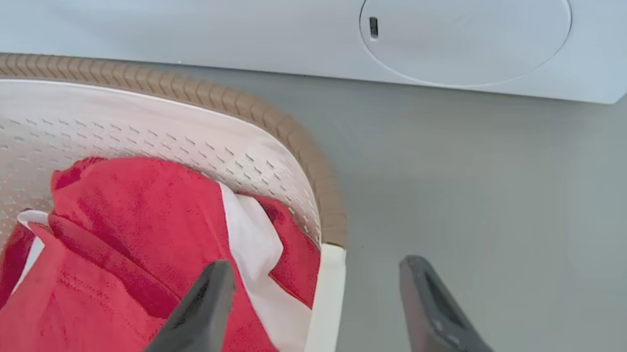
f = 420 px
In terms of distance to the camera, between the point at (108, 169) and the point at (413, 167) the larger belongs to the point at (413, 167).
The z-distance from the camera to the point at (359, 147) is 12.4 inches.
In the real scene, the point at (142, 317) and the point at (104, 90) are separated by 4.6 inches, point to point.
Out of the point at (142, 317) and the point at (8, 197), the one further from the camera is the point at (8, 197).
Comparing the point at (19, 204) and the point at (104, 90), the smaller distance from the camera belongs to the point at (104, 90).
